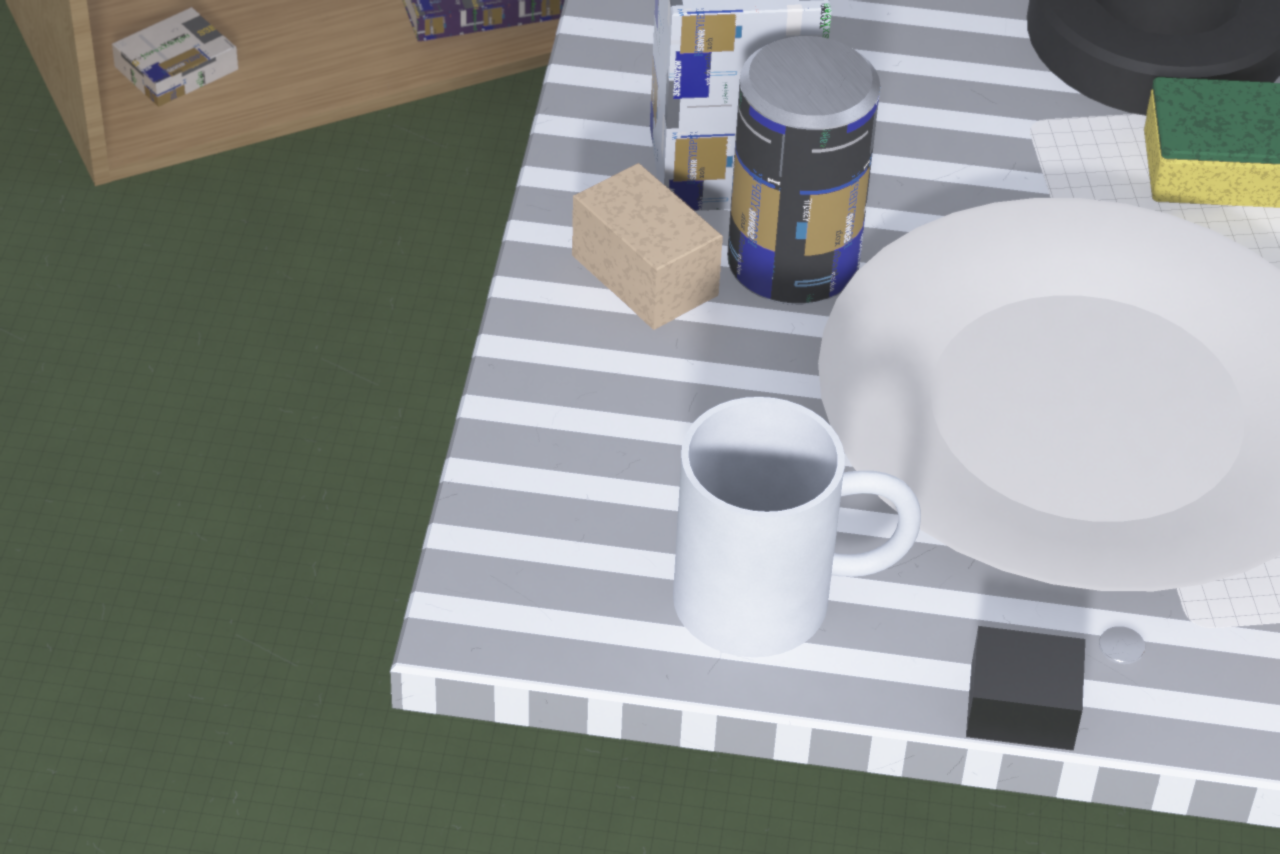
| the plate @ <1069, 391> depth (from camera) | 4.6 ft |
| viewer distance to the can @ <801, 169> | 4.5 ft |
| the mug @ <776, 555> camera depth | 4.1 ft |
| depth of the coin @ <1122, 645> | 4.3 ft |
